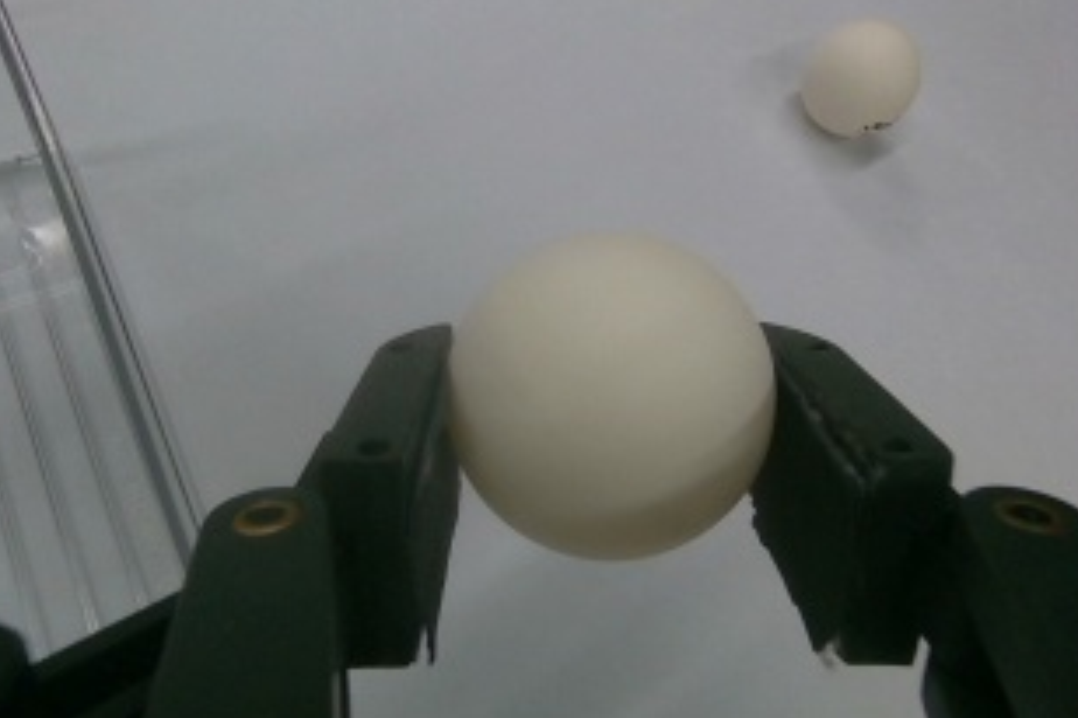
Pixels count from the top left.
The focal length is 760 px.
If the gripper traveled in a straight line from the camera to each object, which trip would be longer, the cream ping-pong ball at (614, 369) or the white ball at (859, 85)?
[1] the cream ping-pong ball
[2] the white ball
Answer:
2
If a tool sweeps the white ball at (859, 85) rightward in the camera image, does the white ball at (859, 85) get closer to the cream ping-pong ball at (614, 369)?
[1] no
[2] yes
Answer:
1
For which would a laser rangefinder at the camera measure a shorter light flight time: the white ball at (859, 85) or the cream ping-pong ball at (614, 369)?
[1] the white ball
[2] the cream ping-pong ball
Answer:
2
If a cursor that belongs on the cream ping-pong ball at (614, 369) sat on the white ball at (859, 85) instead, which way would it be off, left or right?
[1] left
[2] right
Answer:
2
